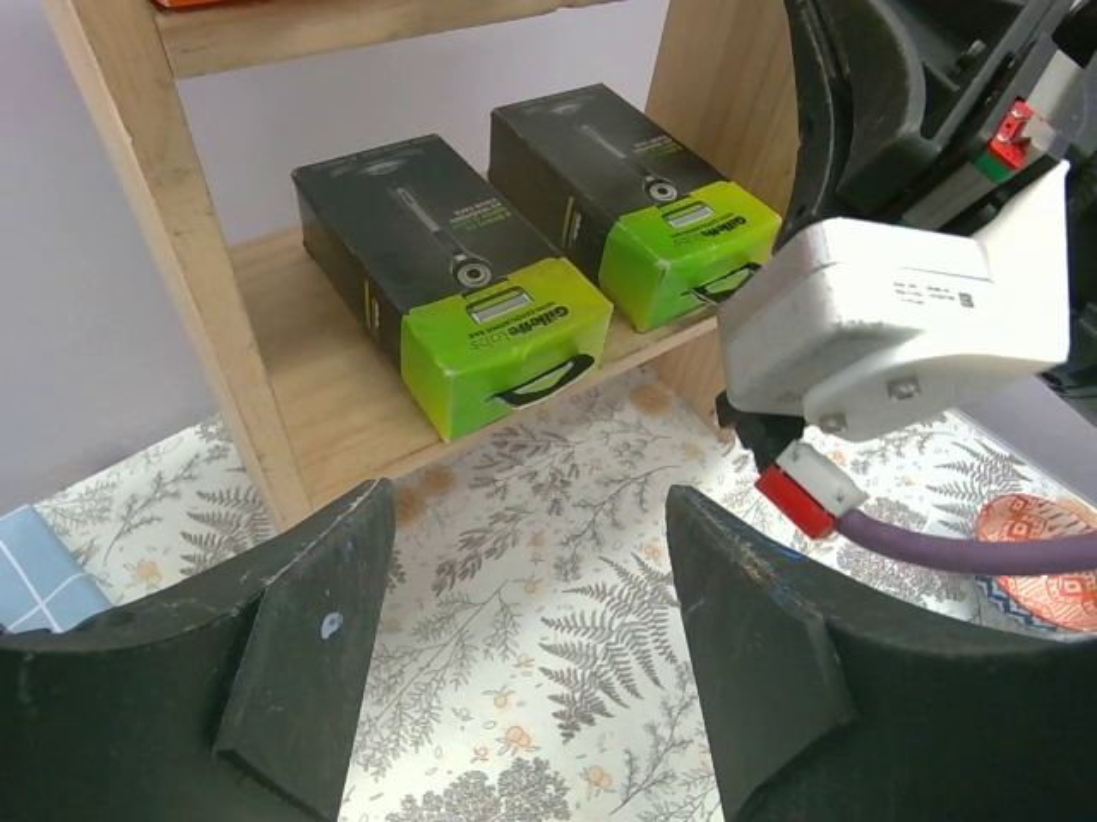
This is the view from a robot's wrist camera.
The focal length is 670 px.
Operator: Relative to the green pack at (489, 324), where is the blue cloth at (47, 591) along the camera's left/right, up/down and forward/back axes? Report lengths in inches.
Robot: Left by 13.1 inches, down by 6.8 inches, forward by 6.0 inches
Operator: Can you confirm whether the green pack is wider than 2 inches? Answer yes or no.
Robot: Yes
Operator: Should the shelf board at (355, 427) go down or up in the frame in order to reach the blue cloth at (47, 591)?
Robot: Down
Operator: The blue cloth at (47, 591) is fixed in place; which horizontal direction should the shelf board at (355, 427) be shifted to reach it?
Robot: Left
